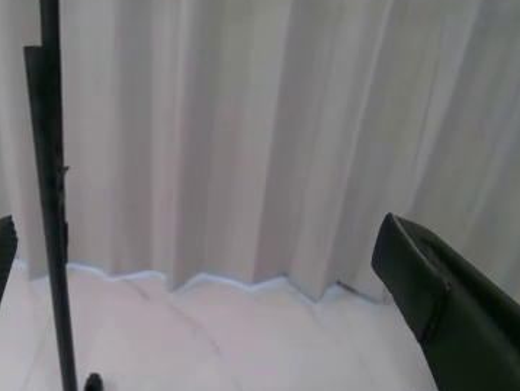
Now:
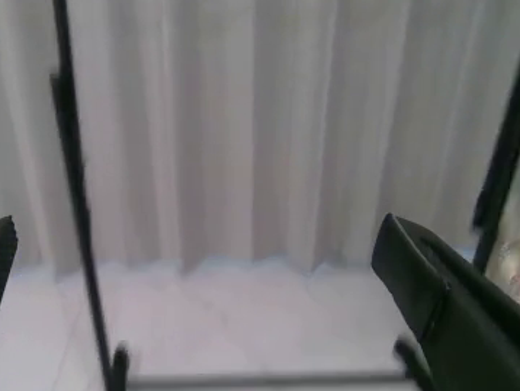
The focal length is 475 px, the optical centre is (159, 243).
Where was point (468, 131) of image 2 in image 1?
[517, 163]
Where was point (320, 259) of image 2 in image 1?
[330, 284]
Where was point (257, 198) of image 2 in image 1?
[267, 212]
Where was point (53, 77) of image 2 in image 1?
[28, 53]
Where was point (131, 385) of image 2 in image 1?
out of view
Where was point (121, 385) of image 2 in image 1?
out of view
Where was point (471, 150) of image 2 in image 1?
[516, 184]
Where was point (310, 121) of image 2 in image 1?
[339, 131]
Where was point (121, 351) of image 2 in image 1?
[93, 380]
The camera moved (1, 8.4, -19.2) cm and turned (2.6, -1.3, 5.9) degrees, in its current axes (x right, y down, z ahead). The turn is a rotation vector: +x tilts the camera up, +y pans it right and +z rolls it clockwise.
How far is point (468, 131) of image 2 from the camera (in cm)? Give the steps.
Same point in image 1: (517, 163)
Lens distortion: too large to triangulate
Estimated depth ~ 137.1 cm
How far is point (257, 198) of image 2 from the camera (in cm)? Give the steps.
Same point in image 1: (267, 212)
Lens distortion: small
Corrected for the turn = (267, 212) rotated by (-2.6, 1.3, -5.9) degrees = (275, 222)
Shift in y = 222 - 198 = 24 px
Pixels from centre = 222 - 243 = -21 px
Depth = (focal length * move down - pixels from centre * move ahead) / shift = (475 * 8.4 - (-21) * (-19.2)) / 24 = (3990 - 403.2) / 24 = 3586.8 / 24 = 149.5 cm
